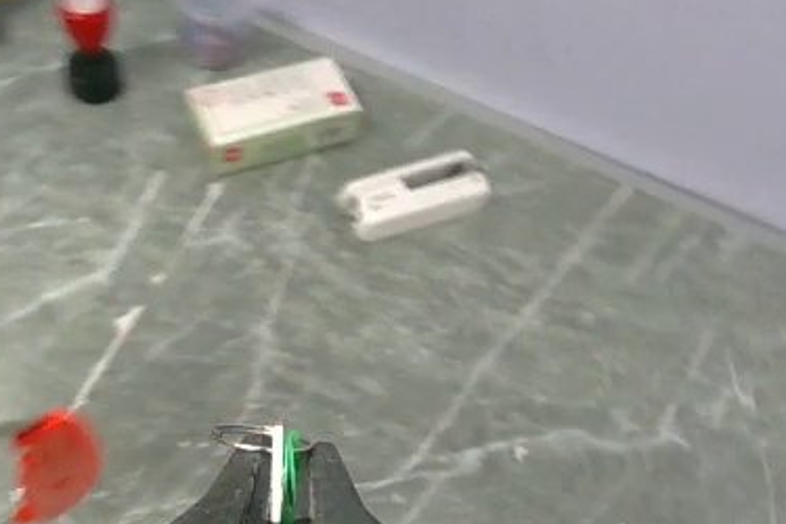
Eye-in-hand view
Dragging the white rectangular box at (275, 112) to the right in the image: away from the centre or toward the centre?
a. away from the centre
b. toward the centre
b
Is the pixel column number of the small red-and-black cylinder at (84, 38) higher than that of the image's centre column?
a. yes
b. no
b
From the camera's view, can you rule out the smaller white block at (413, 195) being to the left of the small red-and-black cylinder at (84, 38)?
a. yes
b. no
a
